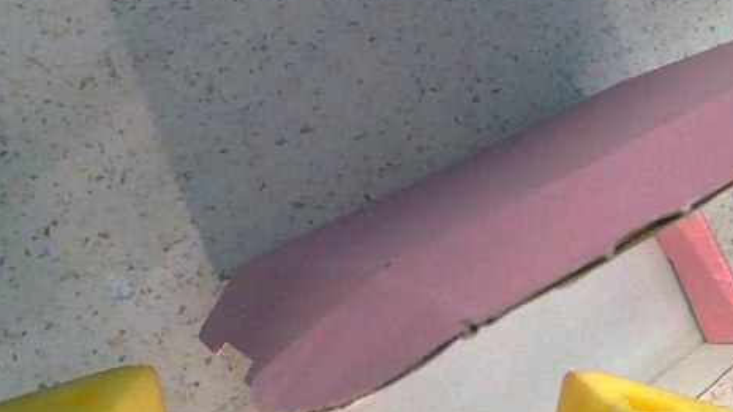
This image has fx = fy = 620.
Someone wants to drag the pink strip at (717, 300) to the paper box at (433, 390). Do they drag it right or left in the picture? -> left
in the photo, does the paper box at (433, 390) have to go down or up to get to the pink strip? -> up
